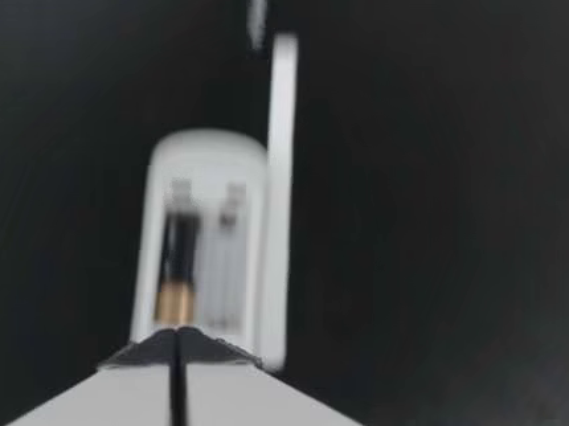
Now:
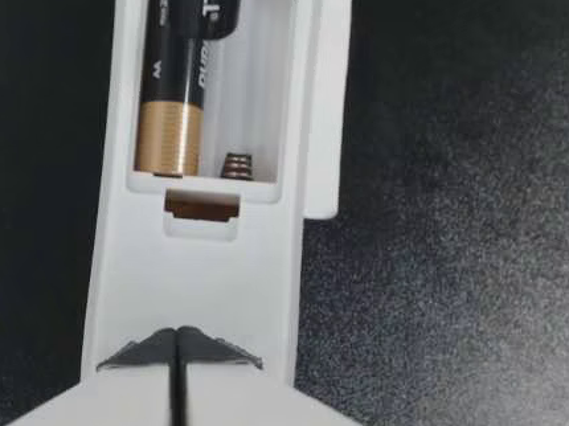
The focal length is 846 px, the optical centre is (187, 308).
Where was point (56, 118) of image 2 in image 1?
[102, 298]
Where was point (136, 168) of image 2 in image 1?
[155, 318]
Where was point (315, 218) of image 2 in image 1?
[269, 362]
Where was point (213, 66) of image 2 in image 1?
[203, 262]
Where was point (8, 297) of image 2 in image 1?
hidden
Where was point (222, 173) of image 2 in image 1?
[209, 325]
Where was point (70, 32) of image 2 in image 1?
[113, 247]
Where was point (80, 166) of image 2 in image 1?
[117, 328]
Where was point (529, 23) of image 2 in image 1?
[403, 241]
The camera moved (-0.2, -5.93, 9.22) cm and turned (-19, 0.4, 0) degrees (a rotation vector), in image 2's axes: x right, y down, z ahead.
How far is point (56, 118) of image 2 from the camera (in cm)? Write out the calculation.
Same point in image 1: (102, 298)
Lens distortion: small
Without the rotation = (102, 298) rotated by (19, -0.4, 0) degrees = (91, 5)
Shift in y = 5 - 118 = -113 px
Pixels from centre = 5 - 308 = -303 px
Depth = (focal length * move down - pixels from centre * move ahead) / shift = (846 * (-5.93) - (-303) * 9.22) / (-113) = (-5016.78 - (-2793.66)) / (-113) = -2223.12 / (-113) = 19.7 cm
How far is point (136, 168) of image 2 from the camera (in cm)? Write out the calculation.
Same point in image 1: (155, 318)
Lens distortion: small
Without the rotation = (155, 318) rotated by (19, -0.4, 0) degrees = (147, 28)
Shift in y = 28 - 168 = -140 px
Pixels from centre = 28 - 308 = -280 px
Depth = (focal length * move down - pixels from centre * move ahead) / shift = (846 * (-5.93) - (-280) * 9.22) / (-140) = (-5016.78 - (-2581.6)) / (-140) = -2435.18 / (-140) = 17.4 cm
